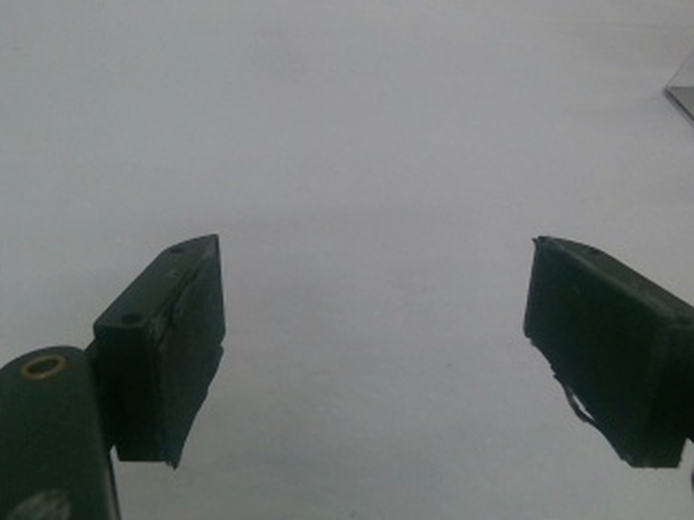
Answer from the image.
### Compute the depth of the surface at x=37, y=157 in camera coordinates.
about 6.8 in

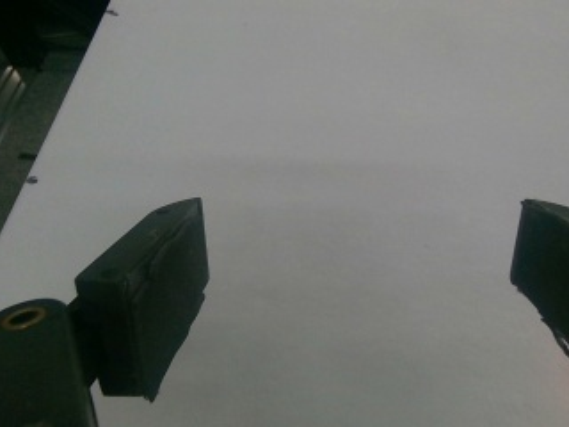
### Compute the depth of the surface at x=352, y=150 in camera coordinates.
about 7.0 in

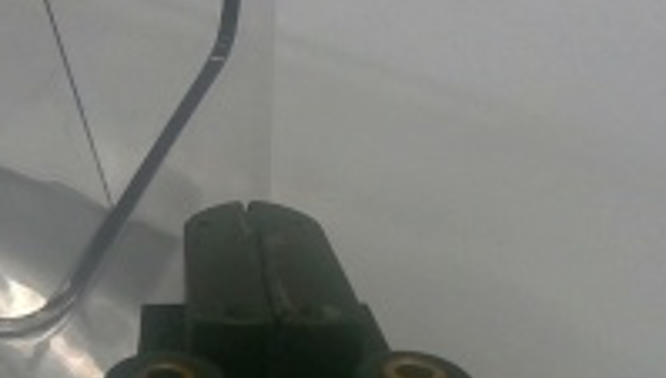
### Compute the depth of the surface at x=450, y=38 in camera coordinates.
about 8.6 in

